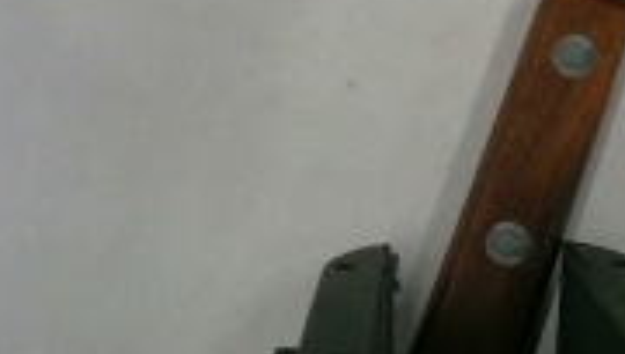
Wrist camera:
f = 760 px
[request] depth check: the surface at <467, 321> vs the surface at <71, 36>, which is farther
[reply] The surface at <71, 36>
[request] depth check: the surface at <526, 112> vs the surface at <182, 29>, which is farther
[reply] The surface at <182, 29>
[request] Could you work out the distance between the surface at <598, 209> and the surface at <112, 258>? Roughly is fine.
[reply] 7 cm
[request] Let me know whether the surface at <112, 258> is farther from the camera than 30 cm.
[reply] No
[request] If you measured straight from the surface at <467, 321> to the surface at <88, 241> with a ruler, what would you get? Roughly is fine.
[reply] 6 cm
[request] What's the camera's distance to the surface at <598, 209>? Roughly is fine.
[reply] 11 cm
